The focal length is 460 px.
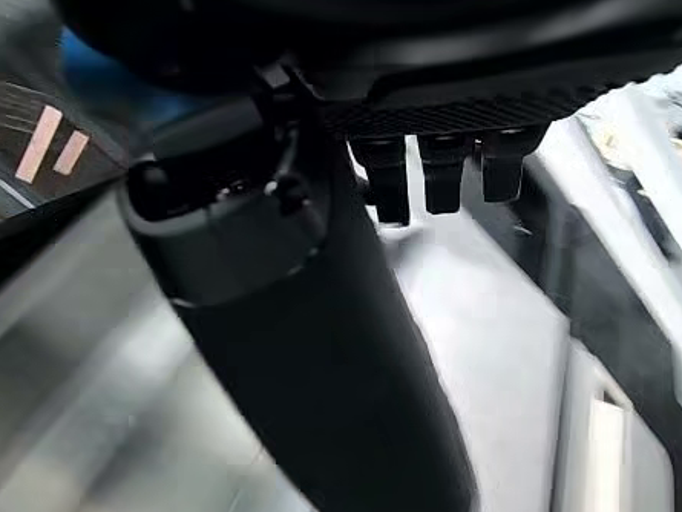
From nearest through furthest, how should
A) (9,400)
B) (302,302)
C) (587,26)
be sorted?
(587,26), (302,302), (9,400)

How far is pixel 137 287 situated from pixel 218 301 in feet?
0.48

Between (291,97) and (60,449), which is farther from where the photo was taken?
(60,449)

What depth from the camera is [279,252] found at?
0.07 m

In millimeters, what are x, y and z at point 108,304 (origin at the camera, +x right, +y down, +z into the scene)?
(-94, 20, 192)

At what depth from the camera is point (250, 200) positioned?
0.07 metres

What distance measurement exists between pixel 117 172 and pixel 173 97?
0.16 meters

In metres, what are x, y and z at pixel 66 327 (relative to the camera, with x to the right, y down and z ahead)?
(-0.103, 0.027, 0.181)

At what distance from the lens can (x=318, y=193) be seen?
67mm

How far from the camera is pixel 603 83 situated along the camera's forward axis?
0.187ft

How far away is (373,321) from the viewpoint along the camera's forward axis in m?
0.08

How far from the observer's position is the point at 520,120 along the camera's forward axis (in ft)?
0.26

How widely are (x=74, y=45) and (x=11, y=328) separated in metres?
0.15

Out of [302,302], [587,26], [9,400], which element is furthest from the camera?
[9,400]

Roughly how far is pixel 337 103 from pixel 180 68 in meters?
0.02

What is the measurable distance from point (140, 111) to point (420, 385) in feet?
0.23

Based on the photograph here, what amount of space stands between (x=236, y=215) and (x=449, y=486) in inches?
3.25

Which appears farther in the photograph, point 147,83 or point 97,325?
point 97,325

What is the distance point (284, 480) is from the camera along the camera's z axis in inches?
8.36

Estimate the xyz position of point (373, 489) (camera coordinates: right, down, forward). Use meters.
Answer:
(0.007, 0.049, 0.096)

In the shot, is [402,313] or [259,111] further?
[402,313]

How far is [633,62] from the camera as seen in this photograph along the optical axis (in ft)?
0.17

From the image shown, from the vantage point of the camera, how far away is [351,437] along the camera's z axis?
0.295 ft
